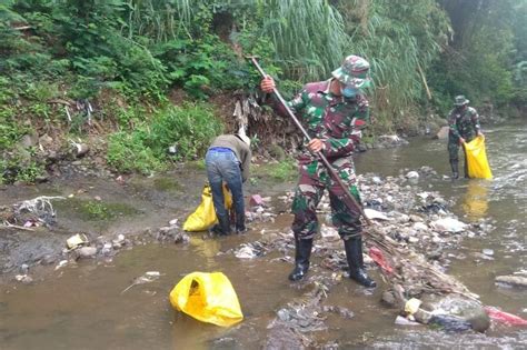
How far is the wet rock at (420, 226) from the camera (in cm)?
639.8
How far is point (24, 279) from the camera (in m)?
4.86
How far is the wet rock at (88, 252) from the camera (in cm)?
553.1
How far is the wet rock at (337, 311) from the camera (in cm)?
419.1
